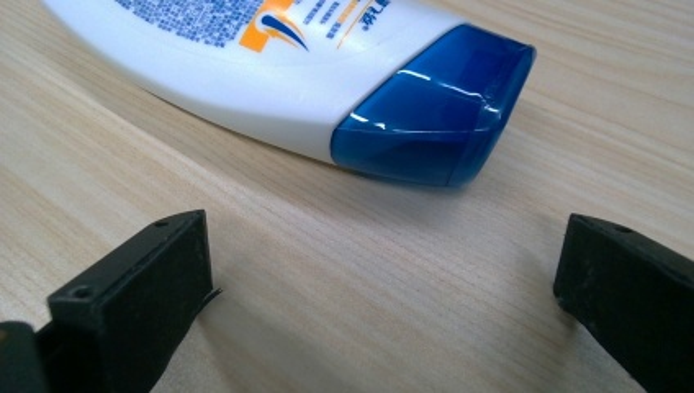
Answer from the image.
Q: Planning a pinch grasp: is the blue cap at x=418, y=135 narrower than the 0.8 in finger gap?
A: No.
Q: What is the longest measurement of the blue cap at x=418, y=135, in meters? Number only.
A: 0.04
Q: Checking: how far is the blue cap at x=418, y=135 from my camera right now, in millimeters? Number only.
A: 89
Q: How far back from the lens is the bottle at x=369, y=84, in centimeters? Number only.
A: 9
